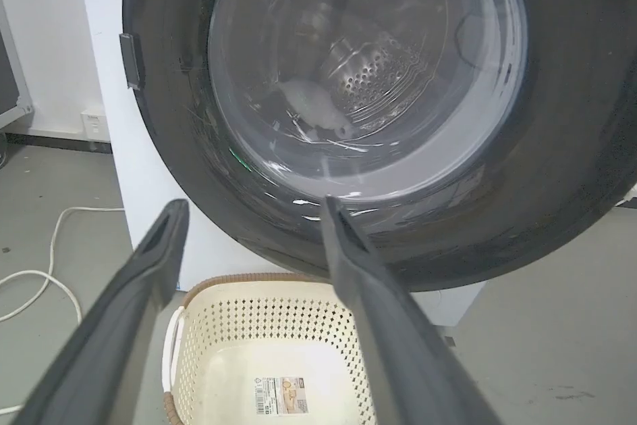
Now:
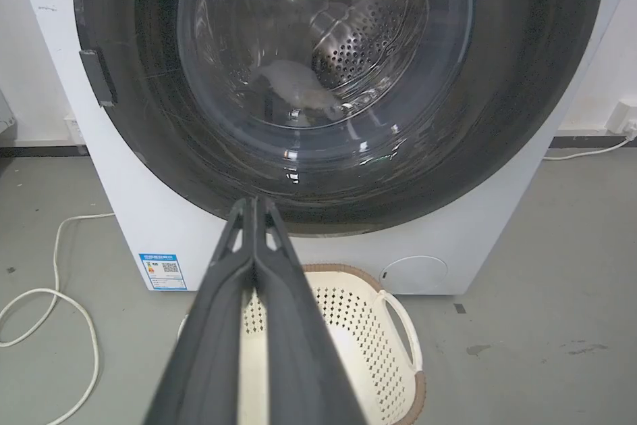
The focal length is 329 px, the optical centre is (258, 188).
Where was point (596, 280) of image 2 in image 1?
[587, 330]
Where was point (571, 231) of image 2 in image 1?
[565, 279]
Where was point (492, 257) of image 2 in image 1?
[485, 295]
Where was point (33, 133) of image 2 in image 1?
[48, 123]
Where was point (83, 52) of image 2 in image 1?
[122, 35]
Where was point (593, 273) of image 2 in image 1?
[584, 323]
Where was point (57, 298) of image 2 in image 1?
[49, 282]
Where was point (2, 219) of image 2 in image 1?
[5, 200]
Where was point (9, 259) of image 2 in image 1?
[6, 239]
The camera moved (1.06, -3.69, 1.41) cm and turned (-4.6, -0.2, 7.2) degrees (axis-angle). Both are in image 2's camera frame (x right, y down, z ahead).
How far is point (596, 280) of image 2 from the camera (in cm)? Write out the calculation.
Same point in image 1: (587, 330)
Lens distortion: too large to triangulate
Depth: about 63.3 cm
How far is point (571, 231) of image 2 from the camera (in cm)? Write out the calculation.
Same point in image 1: (565, 279)
Lens distortion: too large to triangulate
Depth: about 73.3 cm
